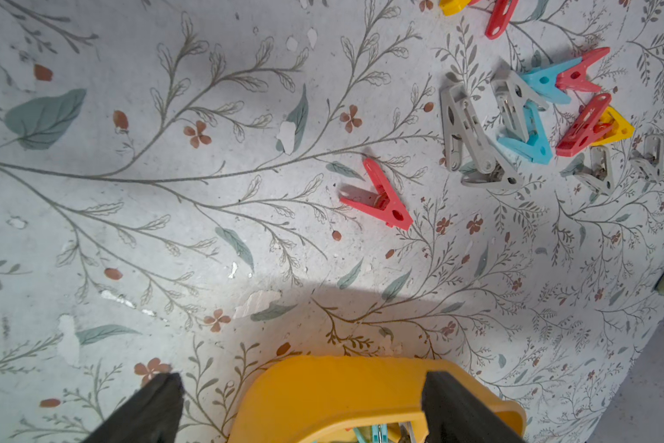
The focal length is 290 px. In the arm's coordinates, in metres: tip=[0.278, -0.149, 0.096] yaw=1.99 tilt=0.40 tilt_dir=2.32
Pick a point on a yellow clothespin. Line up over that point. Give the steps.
Yellow clothespin: pixel (622, 131)
Going straight down, the gripper lands at: (254, 262)
Offset right in the image ≈ 0.339 m
Offset up in the image ≈ 0.063 m
Image right, in the arm's axes = (cos(yaw), sin(yaw)) = (cos(1.99), sin(1.99)) = (-0.407, 0.913)
Image up, in the arm's axes = (-sin(yaw), cos(yaw)) = (-0.913, -0.407)
Move = offset right × image right + offset up × image up = 0.339 × (-0.407, 0.913) + 0.063 × (-0.913, -0.407) = (-0.195, 0.284) m
Target = tip + move = (0.278, -0.149) + (-0.195, 0.284) = (0.083, 0.135) m
Distance to move = √((-0.195)² + 0.284²) = 0.345 m
Lined up before the move (within 0.02 m)? 0.345 ≥ 0.02, so no
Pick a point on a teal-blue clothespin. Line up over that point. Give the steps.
Teal-blue clothespin: pixel (542, 78)
Going straight down, the gripper lands at: (254, 262)
Offset right in the image ≈ 0.214 m
Offset up in the image ≈ 0.100 m
Image right, in the arm's axes = (cos(yaw), sin(yaw)) = (cos(1.99), sin(1.99)) = (-0.407, 0.913)
Image up, in the arm's axes = (-sin(yaw), cos(yaw)) = (-0.913, -0.407)
Move = offset right × image right + offset up × image up = 0.214 × (-0.407, 0.913) + 0.100 × (-0.913, -0.407) = (-0.178, 0.155) m
Target = tip + move = (0.278, -0.149) + (-0.178, 0.155) = (0.100, 0.006) m
Distance to move = √((-0.178)² + 0.155²) = 0.236 m
Lined up before the move (within 0.02 m)? 0.236 ≥ 0.02, so no
